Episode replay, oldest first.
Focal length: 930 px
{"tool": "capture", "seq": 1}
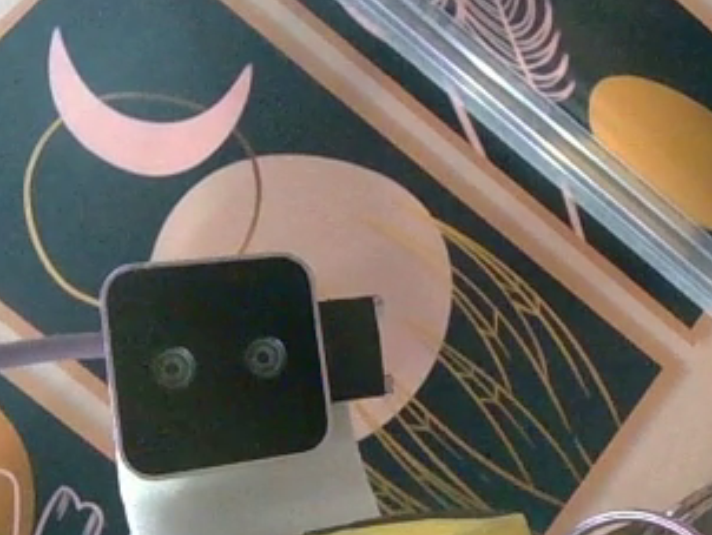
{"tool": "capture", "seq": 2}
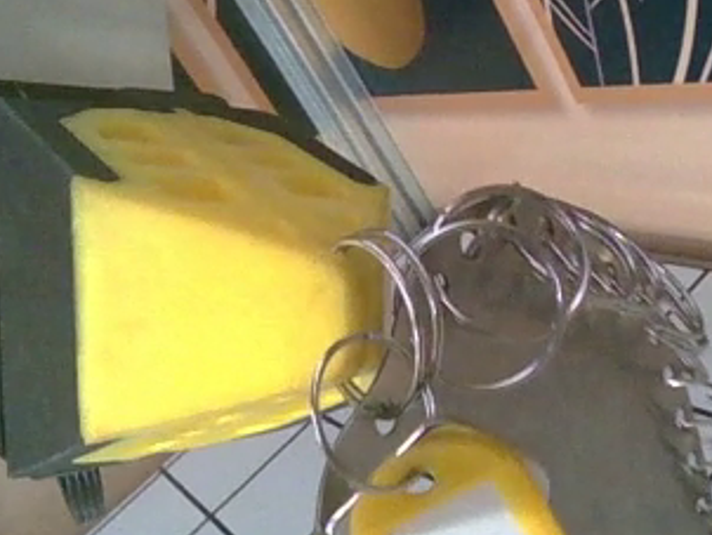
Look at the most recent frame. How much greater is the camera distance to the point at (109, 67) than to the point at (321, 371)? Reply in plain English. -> Compared with the point at (321, 371), the point at (109, 67) is farther from the lens by 69 millimeters.
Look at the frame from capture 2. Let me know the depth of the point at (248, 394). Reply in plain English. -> Seen from the camera, the point at (248, 394) lies at a depth of 118 millimeters.
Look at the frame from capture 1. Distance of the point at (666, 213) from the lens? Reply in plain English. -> The camera is separated from the point at (666, 213) by 800 millimeters.
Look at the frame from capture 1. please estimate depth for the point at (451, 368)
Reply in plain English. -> Judging by eye, the point at (451, 368) is 790 millimeters from the camera.
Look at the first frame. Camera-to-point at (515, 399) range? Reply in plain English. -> The point at (515, 399) lies at roughly 792 millimeters from the camera.
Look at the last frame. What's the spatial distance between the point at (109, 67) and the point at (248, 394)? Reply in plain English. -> A string stretched from the point at (109, 67) to the point at (248, 394) would measure 92 millimeters.
